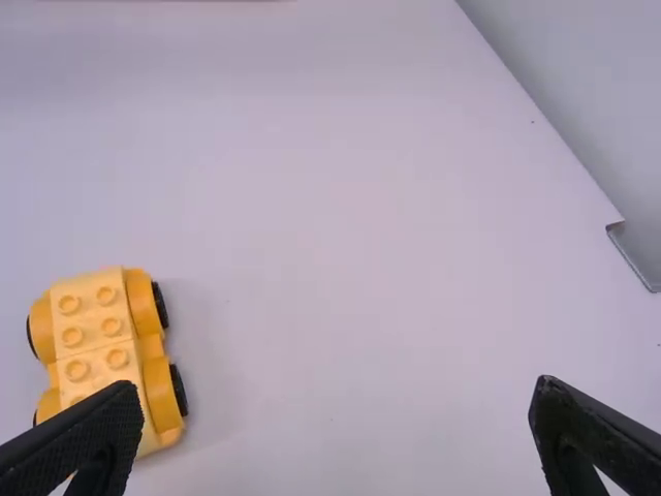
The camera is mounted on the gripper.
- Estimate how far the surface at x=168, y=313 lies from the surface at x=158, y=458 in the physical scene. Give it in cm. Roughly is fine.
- Around 8cm, point to point.
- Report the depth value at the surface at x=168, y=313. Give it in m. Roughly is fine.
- 0.23m, roughly.
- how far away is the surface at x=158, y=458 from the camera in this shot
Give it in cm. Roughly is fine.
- About 20cm from the camera.
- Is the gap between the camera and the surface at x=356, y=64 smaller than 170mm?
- nope
